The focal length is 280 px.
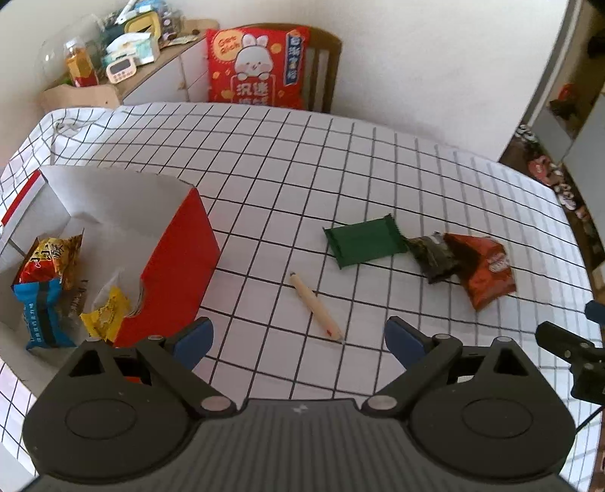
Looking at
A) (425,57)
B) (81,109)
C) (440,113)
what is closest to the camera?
(81,109)

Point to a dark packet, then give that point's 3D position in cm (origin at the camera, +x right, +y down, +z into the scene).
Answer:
(435, 255), at (14.6, 0.3, 27.9)

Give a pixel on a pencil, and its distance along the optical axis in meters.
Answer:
(316,305), 0.272 meters

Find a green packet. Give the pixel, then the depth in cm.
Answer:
(365, 244), 31.1 cm

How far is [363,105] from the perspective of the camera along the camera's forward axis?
3.287 feet

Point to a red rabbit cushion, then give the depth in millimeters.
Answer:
(257, 66), 784 millimeters

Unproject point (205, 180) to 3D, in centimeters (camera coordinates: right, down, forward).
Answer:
(-12.8, -9.8, 36.6)

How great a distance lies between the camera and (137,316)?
17.1 cm

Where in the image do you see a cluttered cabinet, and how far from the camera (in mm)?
(158, 71), 577 mm

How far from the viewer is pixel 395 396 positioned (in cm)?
6.1

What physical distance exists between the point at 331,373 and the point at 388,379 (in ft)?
0.185

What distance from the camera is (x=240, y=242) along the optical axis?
31.7cm

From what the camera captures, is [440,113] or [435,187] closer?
[435,187]

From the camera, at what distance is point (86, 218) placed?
318mm

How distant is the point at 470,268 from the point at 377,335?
0.428 feet

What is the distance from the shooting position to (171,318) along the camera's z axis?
21.8 centimetres

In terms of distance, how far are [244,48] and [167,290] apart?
0.884 m

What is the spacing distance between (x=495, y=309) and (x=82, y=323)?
48.9 cm

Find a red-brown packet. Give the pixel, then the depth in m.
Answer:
(483,268), 0.259 m

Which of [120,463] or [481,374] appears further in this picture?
[481,374]

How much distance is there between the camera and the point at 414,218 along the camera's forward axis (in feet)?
1.132

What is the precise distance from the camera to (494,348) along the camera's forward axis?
0.078m

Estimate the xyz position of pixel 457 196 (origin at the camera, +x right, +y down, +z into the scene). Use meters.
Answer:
(0.236, -0.084, 0.371)
